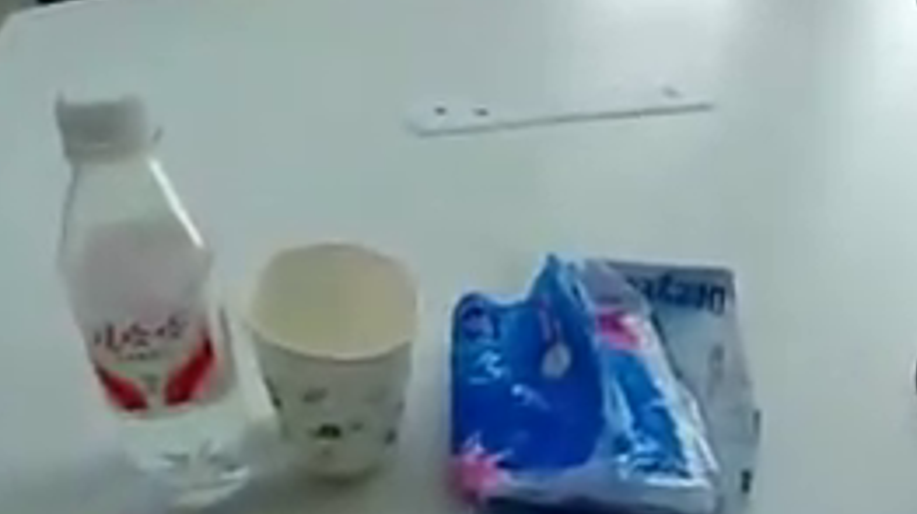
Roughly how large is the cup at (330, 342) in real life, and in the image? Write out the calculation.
Physical size ~ 9.4 cm
Edges: (330, 246), (330, 477)
Size in pixels = 477 - 246 = 231 px
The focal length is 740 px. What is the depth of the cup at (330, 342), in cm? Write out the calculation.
Distance from the camera = focal length * physical size / size in pixels = 740 * 9.4 / 231 = 30.1 cm
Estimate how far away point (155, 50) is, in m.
0.710
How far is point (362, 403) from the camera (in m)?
0.269
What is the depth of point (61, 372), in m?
0.330
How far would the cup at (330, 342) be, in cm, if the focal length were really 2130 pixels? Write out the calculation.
Distance from the camera = focal length * physical size / size in pixels = 2130 * 9.4 / 231 = 86.7 cm
